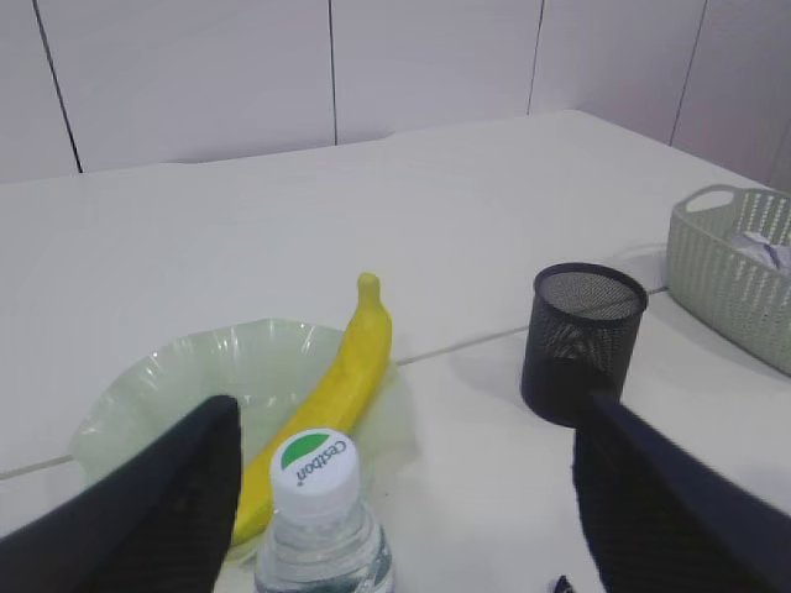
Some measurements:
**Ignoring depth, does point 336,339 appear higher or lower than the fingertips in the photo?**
Higher

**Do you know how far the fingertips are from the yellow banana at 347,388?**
About 319 mm

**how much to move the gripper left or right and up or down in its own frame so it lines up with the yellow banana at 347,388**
39 mm to the left, then 158 mm down

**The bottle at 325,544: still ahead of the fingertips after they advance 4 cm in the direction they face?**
Yep

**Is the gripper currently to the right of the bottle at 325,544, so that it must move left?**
Yep

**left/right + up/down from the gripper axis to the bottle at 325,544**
29 mm to the left, then 99 mm down

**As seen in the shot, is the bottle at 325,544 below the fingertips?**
Yep

